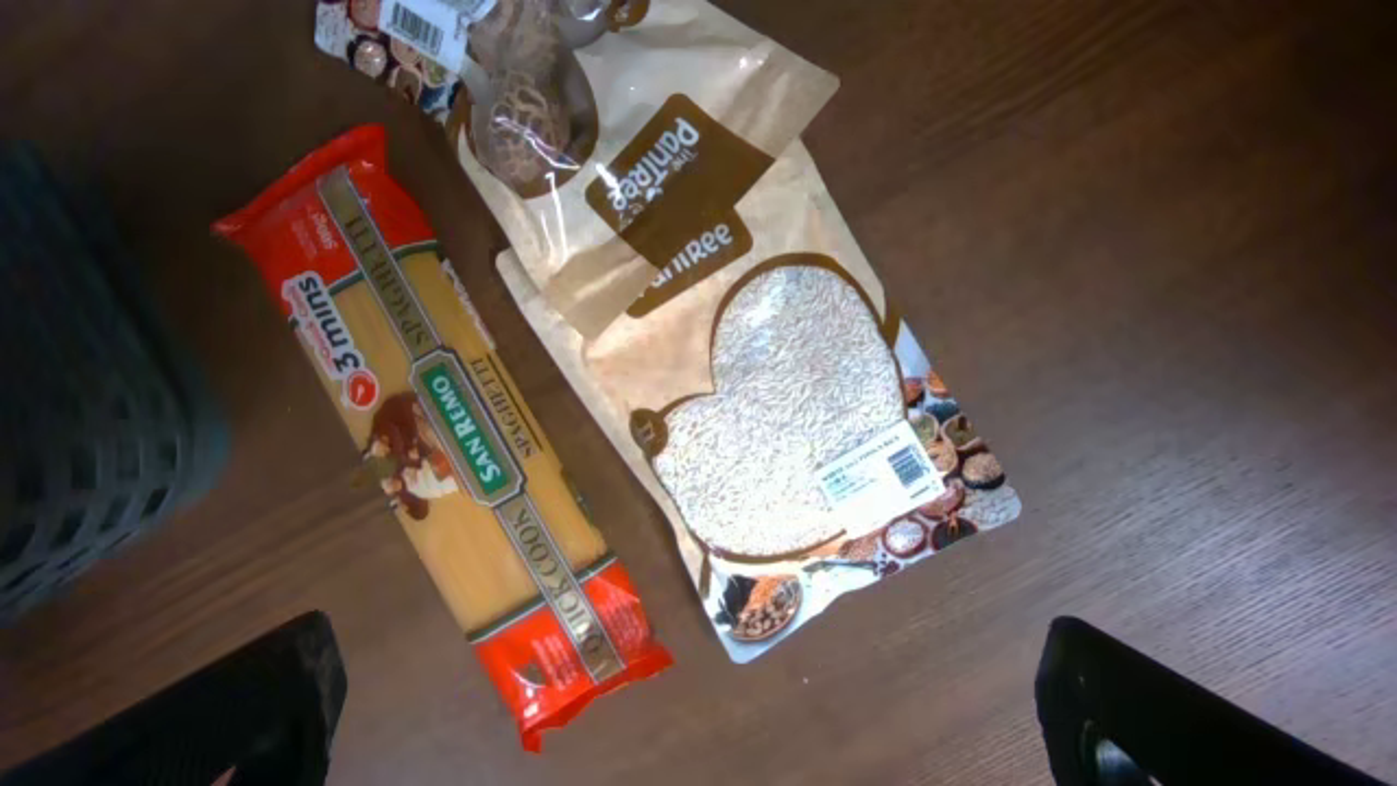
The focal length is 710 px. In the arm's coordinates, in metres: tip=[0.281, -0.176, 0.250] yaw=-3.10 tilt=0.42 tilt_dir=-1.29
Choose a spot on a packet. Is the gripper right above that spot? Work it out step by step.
Packet: at (332, 232)
Going straight down, the gripper lands at: (750, 456)
Offset right in the picture ≈ -0.202 m
Offset up in the picture ≈ 0.106 m
Picture right, in the arm's axes = (cos(yaw), sin(yaw)) = (cos(-3.10), sin(-3.10)) = (-0.999, -0.042)
Picture up, in the arm's axes = (-sin(yaw), cos(yaw)) = (0.042, -0.999)
Move = offset right × picture right + offset up × picture up = -0.202 × (-0.999, -0.042) + 0.106 × (0.042, -0.999) = (0.206, -0.097) m
Goal = tip + move = (0.281, -0.176) + (0.206, -0.097) = (0.487, -0.273) m
Distance to move = √(0.206² + (-0.097)²) = 0.228 m
Lined up (within 0.02 m)? 0.228 ≥ 0.02, so no
